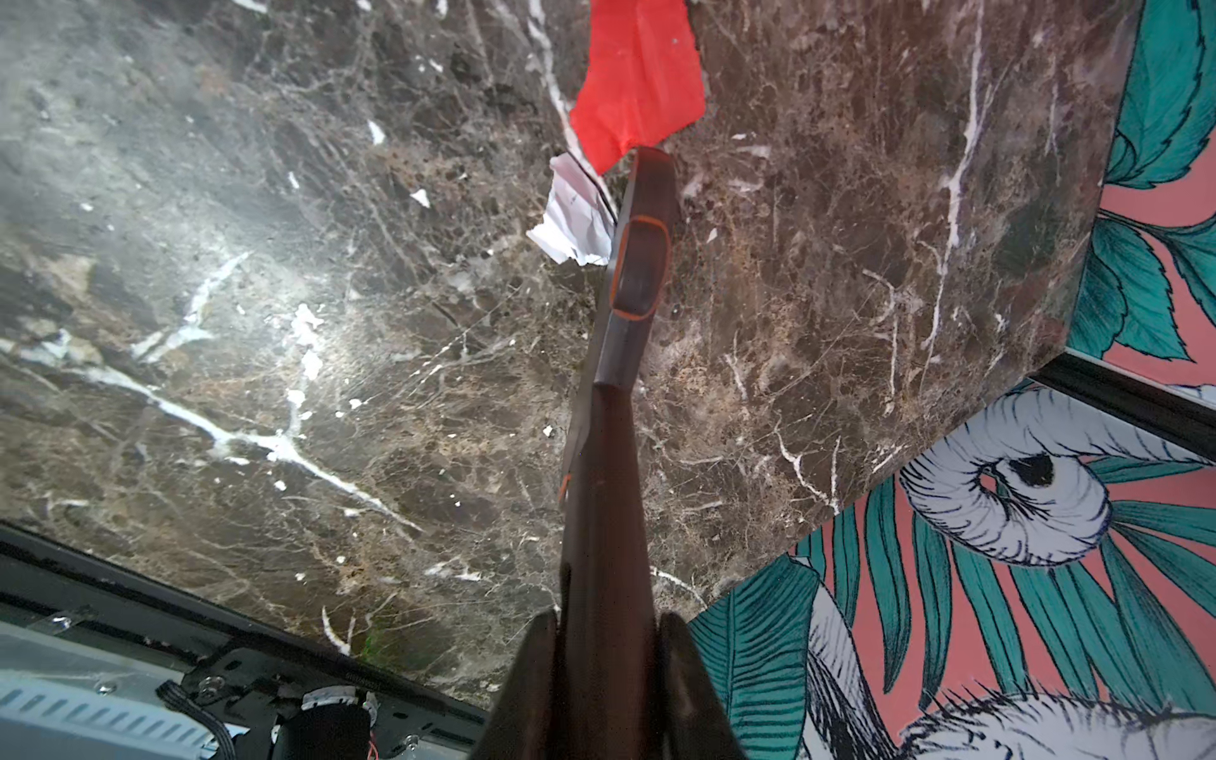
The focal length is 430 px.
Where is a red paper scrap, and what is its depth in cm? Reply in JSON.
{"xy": [643, 90], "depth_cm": 21.1}
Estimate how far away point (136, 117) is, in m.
0.160
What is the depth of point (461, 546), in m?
0.317
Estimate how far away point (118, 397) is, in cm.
20.1
